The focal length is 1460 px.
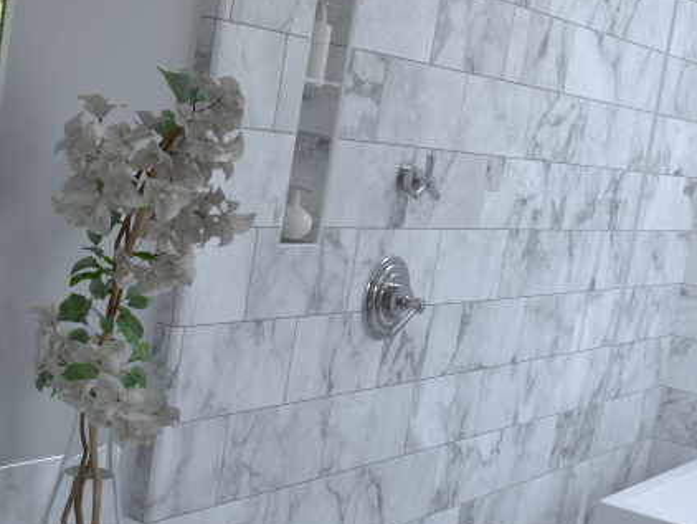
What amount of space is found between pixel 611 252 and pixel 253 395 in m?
1.70

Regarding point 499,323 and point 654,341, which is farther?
point 654,341

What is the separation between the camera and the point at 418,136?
5.53 metres

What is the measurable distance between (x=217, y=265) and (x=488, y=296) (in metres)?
1.00

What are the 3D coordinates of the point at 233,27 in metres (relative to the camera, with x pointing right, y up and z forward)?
(-0.18, 0.36, 2.32)

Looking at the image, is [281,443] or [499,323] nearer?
[281,443]

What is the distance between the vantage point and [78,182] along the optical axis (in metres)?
1.91

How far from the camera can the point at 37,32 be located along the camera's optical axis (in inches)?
80.2

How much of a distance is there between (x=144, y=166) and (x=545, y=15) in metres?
4.33

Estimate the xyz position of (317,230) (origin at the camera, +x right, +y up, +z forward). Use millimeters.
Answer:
(-106, 112, 5303)

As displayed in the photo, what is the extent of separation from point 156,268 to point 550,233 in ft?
12.7

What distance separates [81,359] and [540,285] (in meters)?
3.80

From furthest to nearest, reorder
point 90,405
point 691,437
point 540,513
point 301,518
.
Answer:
point 691,437, point 540,513, point 301,518, point 90,405

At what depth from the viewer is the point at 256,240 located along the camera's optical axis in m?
5.26

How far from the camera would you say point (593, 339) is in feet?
18.8

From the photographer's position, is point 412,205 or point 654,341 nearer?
point 412,205

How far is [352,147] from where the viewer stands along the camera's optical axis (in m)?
5.45

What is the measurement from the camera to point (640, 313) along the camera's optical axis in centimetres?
596

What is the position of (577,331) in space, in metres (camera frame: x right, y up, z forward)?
(0.89, -0.27, 5.66)

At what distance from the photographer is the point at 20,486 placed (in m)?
2.16

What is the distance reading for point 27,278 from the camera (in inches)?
83.3

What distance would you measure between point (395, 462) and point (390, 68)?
1529 mm

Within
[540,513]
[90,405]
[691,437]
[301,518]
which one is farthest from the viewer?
[691,437]
